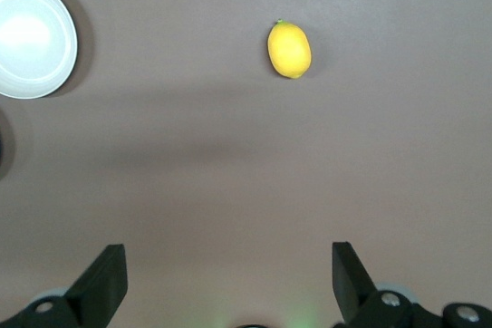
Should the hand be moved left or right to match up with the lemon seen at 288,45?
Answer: right
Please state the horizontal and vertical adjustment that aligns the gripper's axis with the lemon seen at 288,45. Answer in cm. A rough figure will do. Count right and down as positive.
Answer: (7, -13)
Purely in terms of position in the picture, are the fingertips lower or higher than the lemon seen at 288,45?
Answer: lower
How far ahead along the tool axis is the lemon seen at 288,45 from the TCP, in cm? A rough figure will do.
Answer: 37
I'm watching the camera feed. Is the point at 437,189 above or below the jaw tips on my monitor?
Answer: above
